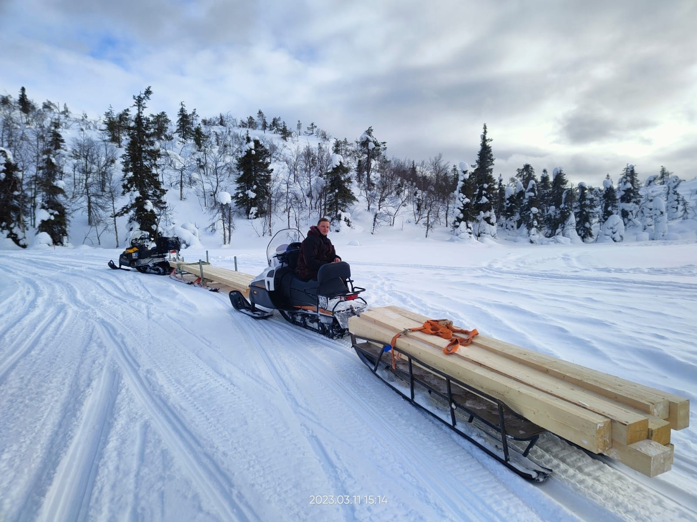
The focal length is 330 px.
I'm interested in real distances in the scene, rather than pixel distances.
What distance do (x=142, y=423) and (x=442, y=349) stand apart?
2.49 metres

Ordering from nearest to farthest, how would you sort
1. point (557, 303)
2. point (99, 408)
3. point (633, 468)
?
point (633, 468), point (99, 408), point (557, 303)

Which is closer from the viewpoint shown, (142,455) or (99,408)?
(142,455)

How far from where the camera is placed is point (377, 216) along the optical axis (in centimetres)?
3172

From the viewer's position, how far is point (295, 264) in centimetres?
517

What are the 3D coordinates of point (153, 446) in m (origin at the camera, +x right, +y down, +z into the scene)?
(-1.38, 1.32, 2.31)

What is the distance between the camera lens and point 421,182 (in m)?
36.5

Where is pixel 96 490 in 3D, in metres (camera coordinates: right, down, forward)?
(-1.51, 1.37, 1.95)

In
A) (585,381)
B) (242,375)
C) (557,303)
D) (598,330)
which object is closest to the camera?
(585,381)

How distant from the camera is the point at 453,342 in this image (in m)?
2.78

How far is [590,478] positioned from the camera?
203cm

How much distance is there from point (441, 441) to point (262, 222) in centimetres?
2910

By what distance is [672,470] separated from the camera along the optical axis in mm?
2100

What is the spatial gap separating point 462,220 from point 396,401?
27494mm

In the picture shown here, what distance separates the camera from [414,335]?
3086mm

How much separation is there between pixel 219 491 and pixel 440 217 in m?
37.6

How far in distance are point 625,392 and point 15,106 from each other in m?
53.9

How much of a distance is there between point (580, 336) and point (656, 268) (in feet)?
23.7

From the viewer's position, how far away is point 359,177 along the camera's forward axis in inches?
1436

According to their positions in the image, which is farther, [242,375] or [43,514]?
[242,375]

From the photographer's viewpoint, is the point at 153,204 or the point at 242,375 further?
the point at 153,204

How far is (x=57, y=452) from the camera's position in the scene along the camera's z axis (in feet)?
7.39

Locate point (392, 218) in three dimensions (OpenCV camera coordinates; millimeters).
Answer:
(4417, -4287, 32500)
